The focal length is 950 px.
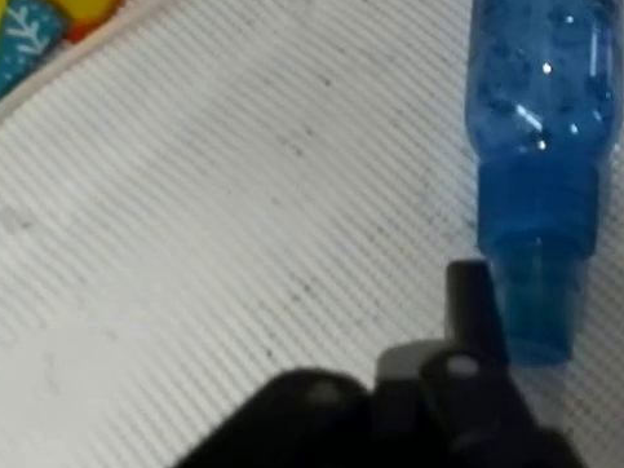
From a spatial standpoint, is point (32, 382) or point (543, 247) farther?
point (32, 382)

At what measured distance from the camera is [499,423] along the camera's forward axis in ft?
0.351

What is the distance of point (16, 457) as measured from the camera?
0.188 m

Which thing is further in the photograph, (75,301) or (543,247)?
(75,301)

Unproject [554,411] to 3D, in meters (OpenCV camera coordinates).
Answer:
(0.045, 0.033, 0.173)

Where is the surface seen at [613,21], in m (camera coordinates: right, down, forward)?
(0.061, -0.043, 0.187)

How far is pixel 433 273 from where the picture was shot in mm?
188

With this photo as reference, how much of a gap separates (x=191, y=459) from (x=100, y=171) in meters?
0.116

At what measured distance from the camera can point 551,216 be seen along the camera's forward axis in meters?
0.171

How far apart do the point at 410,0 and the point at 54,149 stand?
0.087 meters

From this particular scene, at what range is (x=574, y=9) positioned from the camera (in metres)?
0.183

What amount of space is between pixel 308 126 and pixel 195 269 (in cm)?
3.9

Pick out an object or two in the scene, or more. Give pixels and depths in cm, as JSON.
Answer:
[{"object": "blue bottle", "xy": [547, 7], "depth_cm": 18.4}, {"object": "cap", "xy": [539, 307], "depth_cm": 16.9}]

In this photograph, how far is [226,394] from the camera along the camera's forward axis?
18.6cm

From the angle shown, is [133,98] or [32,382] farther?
[133,98]

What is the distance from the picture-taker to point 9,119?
22.1cm

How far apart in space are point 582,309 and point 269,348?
0.061m

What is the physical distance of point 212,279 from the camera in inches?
7.73
